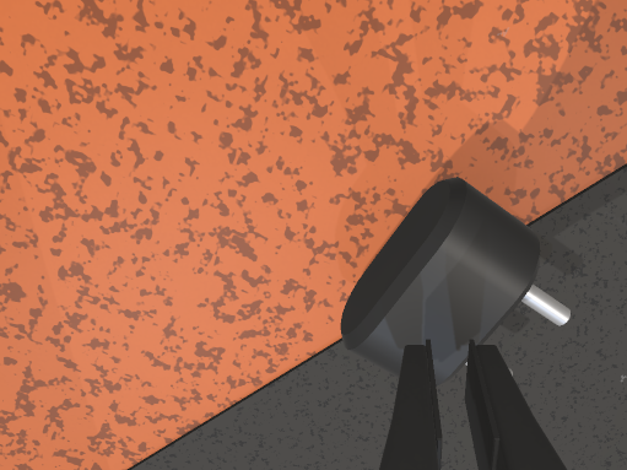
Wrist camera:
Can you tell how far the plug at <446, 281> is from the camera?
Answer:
3.3 inches
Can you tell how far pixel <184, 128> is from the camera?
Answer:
4.2 inches
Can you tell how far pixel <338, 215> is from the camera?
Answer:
4.3 inches
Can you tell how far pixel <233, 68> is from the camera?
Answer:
4.0 inches
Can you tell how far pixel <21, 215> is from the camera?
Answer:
4.6 inches
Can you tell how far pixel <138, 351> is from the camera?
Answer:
5.0 inches
